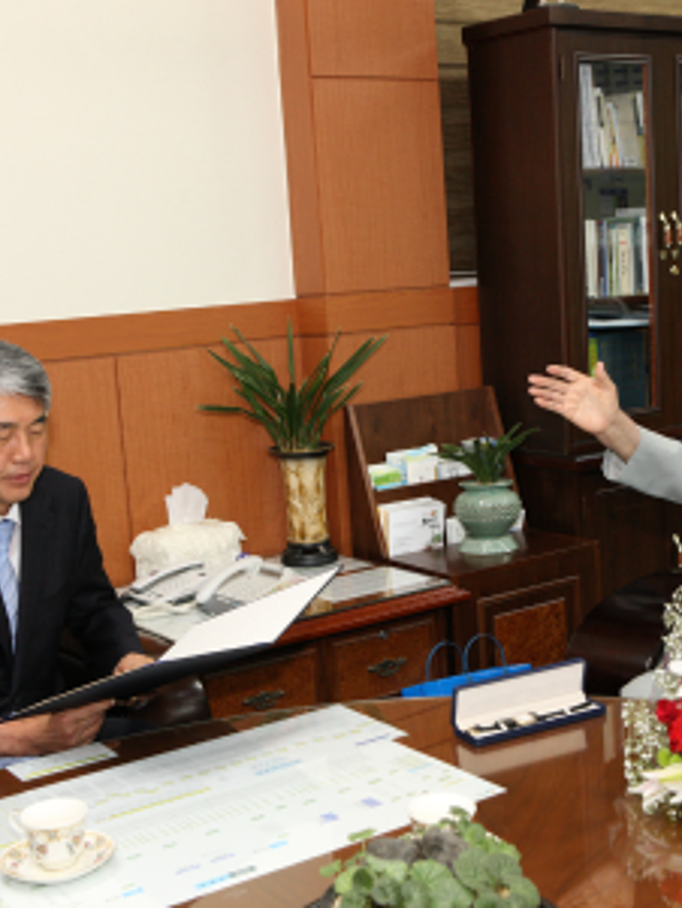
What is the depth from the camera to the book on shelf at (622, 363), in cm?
384.2
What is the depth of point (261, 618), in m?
1.958
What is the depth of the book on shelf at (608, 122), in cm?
369.1
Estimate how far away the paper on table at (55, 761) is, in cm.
192.1
